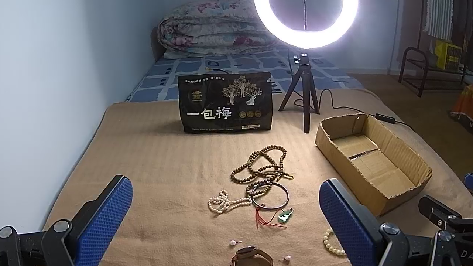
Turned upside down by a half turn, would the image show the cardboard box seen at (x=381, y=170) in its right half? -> no
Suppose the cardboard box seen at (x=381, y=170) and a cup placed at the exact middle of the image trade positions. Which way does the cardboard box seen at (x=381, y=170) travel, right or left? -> left
